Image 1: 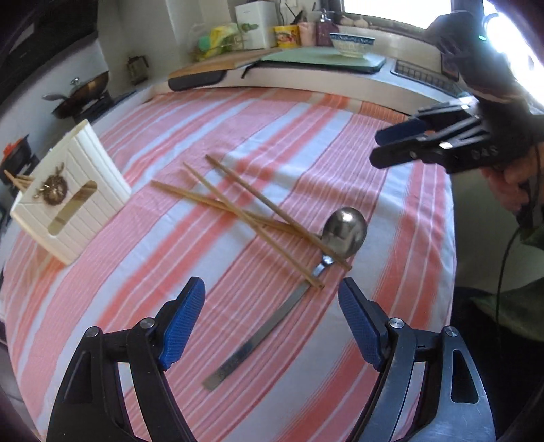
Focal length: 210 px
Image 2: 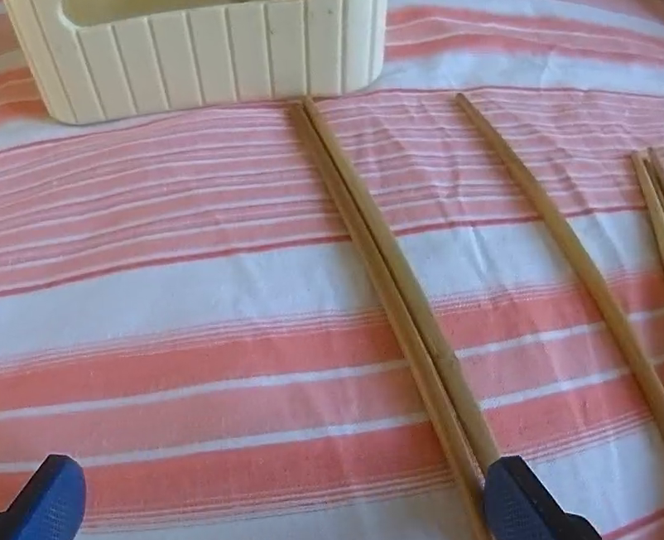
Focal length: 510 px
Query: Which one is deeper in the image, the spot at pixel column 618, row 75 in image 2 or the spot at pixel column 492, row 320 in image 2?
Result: spot at pixel column 618, row 75 in image 2
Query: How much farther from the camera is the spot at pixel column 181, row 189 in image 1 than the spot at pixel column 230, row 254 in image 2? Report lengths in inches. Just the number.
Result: 3.1
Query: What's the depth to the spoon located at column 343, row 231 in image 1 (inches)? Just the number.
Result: 5.8
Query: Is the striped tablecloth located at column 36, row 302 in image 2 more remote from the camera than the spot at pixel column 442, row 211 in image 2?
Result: No.
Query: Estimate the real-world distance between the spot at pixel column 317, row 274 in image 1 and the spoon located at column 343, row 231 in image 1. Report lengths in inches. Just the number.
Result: 1.5
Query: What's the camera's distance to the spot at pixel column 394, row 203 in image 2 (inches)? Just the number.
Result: 6.9
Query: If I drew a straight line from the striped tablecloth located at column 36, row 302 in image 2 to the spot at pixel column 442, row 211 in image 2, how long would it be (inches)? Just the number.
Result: 5.5
